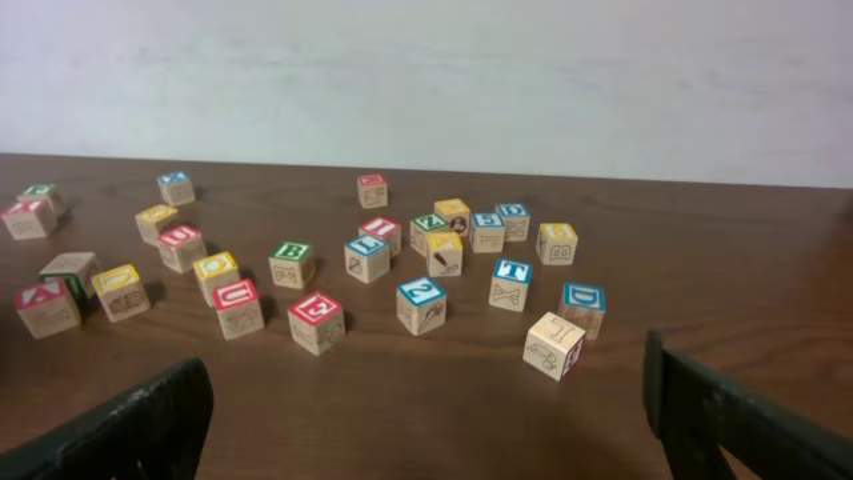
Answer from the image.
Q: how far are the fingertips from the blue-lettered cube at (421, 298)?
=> 23.6 cm.
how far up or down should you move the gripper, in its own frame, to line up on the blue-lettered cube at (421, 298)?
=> 10.7 cm down.
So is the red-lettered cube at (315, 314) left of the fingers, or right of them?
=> Left.
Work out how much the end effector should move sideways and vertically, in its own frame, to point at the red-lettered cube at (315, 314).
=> 7.9 cm to the left, 10.9 cm down.
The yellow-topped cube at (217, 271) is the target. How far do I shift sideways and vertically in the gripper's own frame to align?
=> 17.0 cm to the left, 10.1 cm down.
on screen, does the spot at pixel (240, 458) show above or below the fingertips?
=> Below.
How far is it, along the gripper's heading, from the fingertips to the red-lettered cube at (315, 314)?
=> 19.1 cm.
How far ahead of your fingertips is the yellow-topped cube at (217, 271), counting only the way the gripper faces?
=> 23.8 cm.
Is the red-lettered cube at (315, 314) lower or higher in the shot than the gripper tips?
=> Higher.
